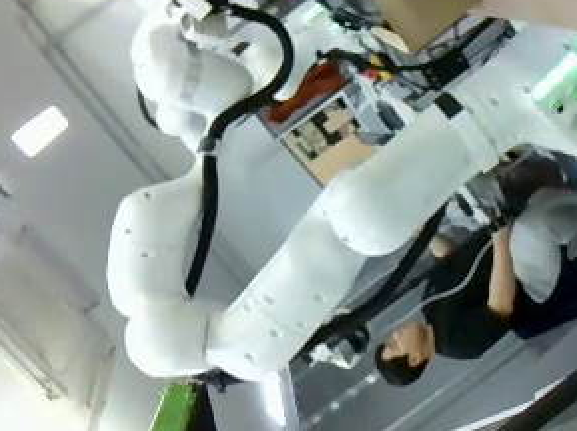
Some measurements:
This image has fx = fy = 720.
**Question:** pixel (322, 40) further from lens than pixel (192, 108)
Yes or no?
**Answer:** Yes.

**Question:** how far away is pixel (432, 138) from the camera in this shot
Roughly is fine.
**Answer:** 91cm.

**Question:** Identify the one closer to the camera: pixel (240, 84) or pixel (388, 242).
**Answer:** Pixel (388, 242).

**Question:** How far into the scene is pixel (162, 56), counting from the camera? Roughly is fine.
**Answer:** 106cm.

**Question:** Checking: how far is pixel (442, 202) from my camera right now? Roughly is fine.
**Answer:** 92cm.

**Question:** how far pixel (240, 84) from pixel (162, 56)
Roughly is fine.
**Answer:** 13cm.

